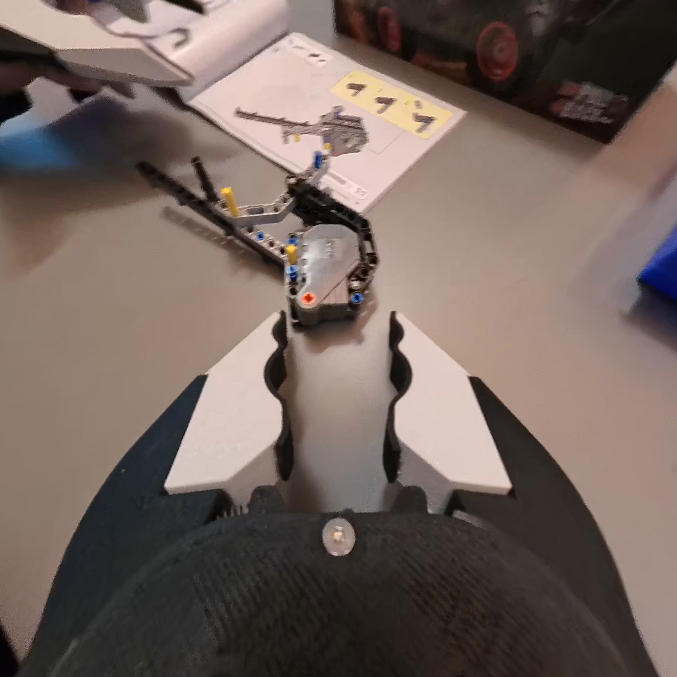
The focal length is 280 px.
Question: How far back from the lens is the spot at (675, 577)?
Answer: Close to 11.8 cm.

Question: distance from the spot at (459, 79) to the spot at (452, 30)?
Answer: Looks like 3.0 cm.

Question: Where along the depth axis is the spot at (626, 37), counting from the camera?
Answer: 16.1 cm or so.

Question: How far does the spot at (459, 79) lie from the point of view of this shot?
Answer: The depth is 23.1 cm.

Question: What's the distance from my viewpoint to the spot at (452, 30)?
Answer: Maybe 21.1 cm.

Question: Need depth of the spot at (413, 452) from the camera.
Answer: The depth is 6.8 cm.

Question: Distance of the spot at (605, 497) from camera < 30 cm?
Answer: yes

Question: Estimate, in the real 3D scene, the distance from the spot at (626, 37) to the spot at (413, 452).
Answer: About 26.3 cm, straight-line.

